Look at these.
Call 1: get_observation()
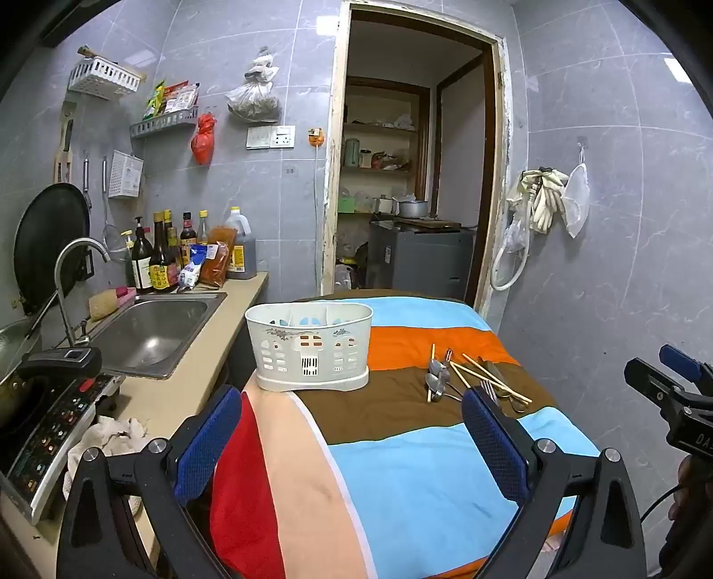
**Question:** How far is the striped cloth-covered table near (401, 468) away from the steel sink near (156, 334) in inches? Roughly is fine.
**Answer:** 32 inches

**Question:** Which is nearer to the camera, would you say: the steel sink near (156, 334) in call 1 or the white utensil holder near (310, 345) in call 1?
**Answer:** the white utensil holder

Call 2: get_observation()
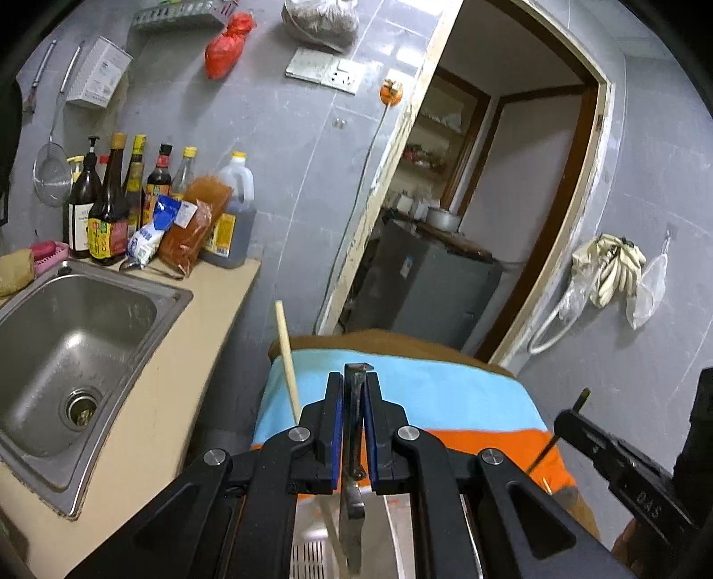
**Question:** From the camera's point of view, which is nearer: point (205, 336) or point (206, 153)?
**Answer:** point (205, 336)

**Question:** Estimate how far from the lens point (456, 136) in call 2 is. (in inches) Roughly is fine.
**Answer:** 64 inches

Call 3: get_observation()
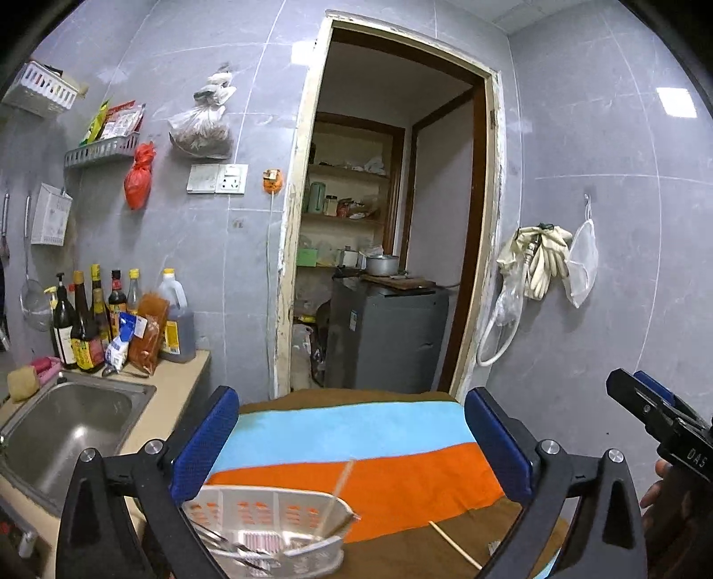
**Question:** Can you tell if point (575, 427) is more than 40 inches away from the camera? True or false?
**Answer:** false

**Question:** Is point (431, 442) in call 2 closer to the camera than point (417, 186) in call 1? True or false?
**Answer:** true

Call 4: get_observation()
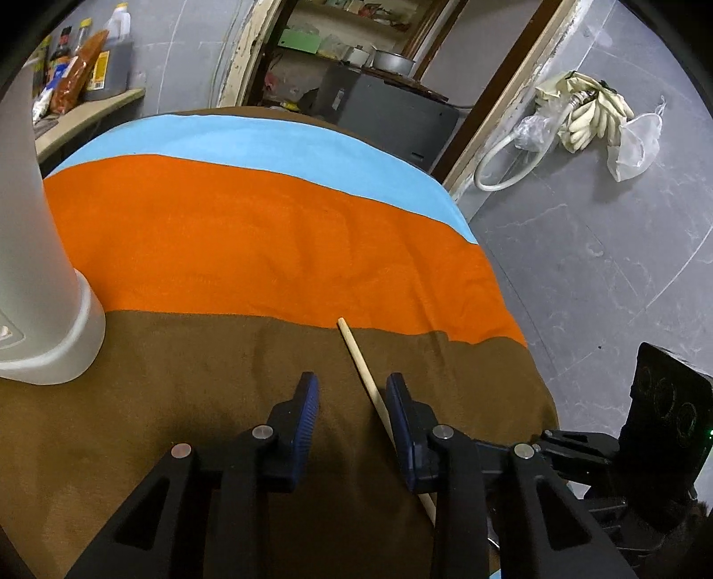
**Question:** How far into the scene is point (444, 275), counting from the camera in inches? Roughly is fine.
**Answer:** 9 inches

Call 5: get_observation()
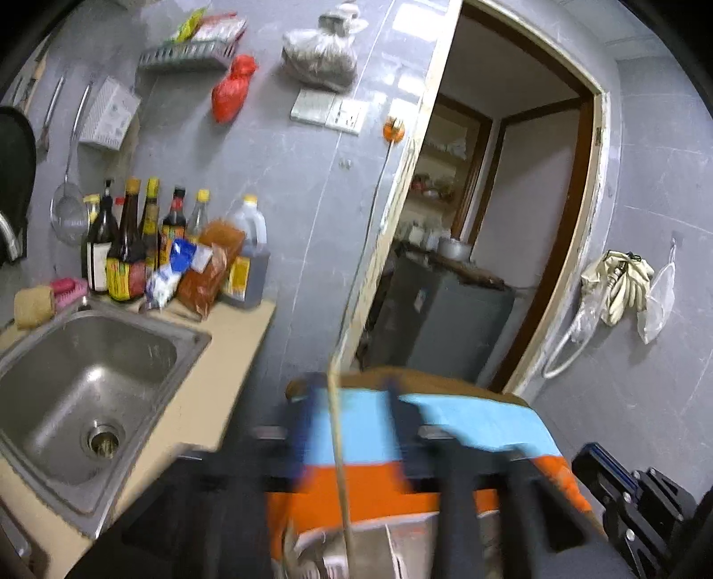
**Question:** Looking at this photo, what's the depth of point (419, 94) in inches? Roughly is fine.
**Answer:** 20 inches

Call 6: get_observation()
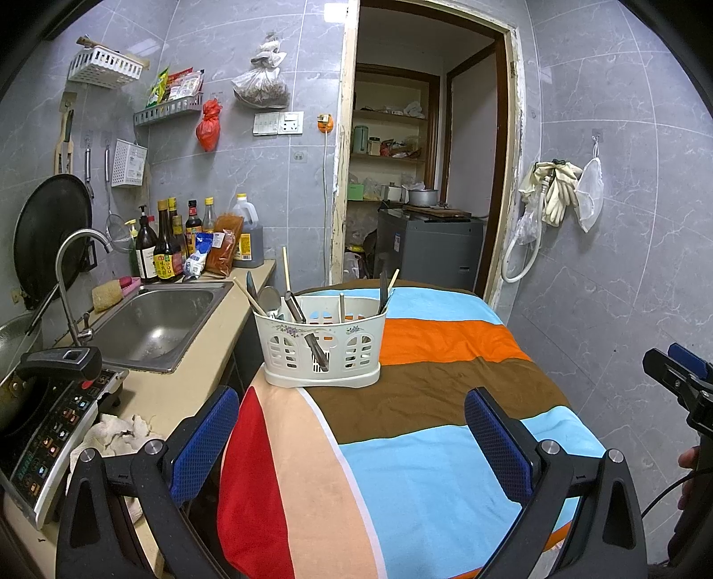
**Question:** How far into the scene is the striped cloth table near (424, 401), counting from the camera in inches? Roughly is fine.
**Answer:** 15 inches

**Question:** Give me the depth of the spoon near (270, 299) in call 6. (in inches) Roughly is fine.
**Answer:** 15 inches

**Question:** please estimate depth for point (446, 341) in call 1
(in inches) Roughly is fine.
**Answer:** 23 inches

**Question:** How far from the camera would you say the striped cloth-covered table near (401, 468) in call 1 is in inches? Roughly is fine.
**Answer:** 11 inches

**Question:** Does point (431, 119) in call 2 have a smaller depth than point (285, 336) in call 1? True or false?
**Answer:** false

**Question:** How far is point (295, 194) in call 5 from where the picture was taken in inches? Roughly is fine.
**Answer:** 24 inches

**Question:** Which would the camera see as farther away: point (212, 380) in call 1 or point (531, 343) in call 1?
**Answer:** point (531, 343) in call 1

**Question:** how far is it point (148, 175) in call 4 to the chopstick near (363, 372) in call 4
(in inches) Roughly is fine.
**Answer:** 9 inches

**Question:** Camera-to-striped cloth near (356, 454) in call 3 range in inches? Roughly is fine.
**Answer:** 17 inches

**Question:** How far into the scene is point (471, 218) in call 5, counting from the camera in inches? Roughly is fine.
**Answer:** 70 inches

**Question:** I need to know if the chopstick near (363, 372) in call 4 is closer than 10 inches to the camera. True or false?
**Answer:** true

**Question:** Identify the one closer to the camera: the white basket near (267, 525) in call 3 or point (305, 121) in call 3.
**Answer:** the white basket near (267, 525) in call 3

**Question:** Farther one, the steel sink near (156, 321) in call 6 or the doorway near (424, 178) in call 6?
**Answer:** the doorway

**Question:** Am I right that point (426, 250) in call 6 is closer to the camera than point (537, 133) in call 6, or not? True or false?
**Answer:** false

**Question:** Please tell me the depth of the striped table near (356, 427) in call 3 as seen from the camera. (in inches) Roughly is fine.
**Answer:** 19 inches

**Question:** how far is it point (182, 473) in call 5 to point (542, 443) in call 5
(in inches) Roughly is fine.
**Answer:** 24 inches

